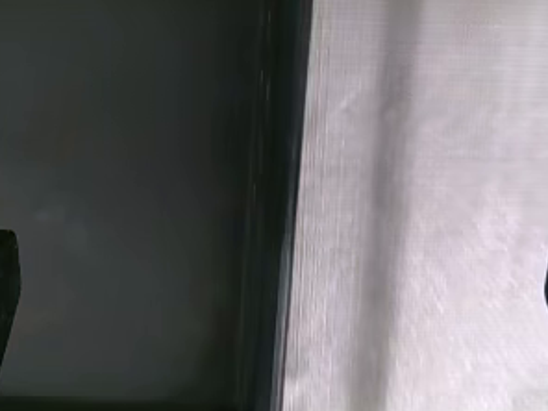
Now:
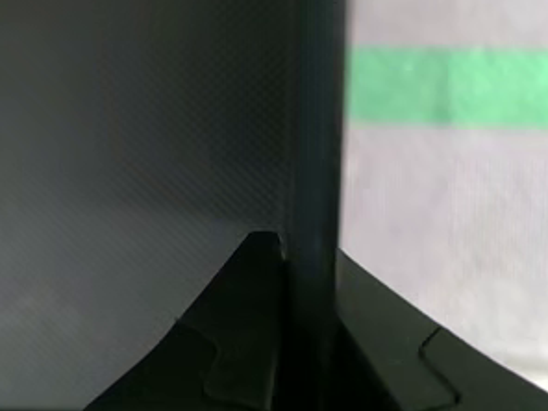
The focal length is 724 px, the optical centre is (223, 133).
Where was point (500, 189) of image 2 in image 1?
out of view
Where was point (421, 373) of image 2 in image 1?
on the gripper
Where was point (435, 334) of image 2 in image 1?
on the gripper
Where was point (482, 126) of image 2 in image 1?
out of view
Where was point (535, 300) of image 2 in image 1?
out of view
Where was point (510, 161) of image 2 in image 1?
out of view
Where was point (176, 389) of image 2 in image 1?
on the gripper
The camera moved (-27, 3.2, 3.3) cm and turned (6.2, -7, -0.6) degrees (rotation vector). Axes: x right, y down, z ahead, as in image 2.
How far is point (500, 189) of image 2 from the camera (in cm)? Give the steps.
In image 1: out of view, so can't triangulate
Estimated depth ≈ 18.1 cm
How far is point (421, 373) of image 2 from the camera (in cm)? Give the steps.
In image 1: it moves with the camera, so can't triangulate
Estimated depth ≈ 6.5 cm
